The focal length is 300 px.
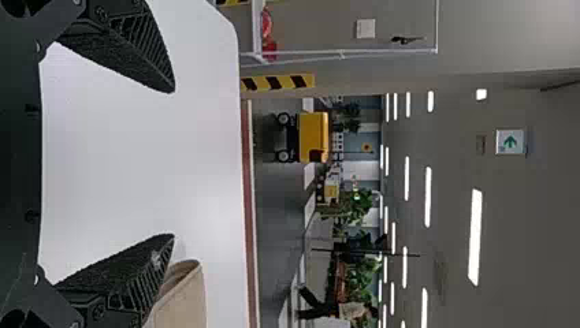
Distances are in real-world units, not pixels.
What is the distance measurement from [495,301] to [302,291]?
333.0 centimetres

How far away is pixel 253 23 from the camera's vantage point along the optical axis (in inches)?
72.97

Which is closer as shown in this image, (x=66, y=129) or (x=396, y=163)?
(x=66, y=129)

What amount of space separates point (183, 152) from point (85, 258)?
0.692 ft

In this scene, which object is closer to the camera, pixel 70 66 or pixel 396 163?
pixel 70 66

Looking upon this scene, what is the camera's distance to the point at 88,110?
29.1cm

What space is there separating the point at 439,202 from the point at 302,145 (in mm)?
3112

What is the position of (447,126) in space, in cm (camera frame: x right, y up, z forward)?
(274.9, 63.5, 513.0)

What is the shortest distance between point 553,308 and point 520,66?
2135 mm

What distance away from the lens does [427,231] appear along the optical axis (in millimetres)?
6414

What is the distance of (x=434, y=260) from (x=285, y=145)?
381.3 centimetres

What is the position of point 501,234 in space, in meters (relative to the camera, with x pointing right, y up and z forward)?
(2.412, -0.818, 3.349)

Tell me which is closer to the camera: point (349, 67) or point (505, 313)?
point (349, 67)

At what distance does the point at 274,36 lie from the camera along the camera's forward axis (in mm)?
2208

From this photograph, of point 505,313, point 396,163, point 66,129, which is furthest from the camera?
point 396,163

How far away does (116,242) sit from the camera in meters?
0.327

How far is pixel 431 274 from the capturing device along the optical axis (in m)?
6.019

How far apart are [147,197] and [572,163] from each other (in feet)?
9.923

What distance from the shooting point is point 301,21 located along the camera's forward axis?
7.064ft

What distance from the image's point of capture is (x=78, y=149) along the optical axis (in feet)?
0.921

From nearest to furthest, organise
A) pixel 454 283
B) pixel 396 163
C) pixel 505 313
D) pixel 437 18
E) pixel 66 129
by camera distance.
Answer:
pixel 66 129, pixel 437 18, pixel 505 313, pixel 454 283, pixel 396 163

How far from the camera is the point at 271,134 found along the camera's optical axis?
4.146 m

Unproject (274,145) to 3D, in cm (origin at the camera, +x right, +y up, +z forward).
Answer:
(-22.6, 24.8, 425.0)
